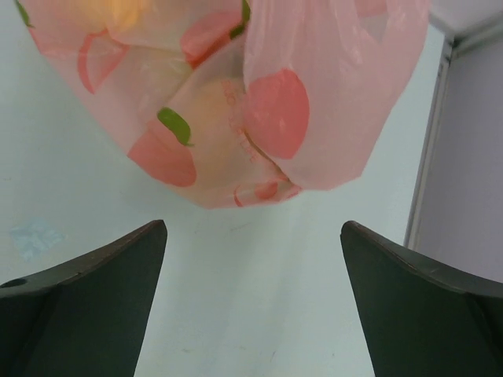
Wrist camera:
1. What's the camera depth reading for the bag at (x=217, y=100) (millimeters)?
269 mm
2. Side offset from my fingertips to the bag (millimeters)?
left by 30 mm
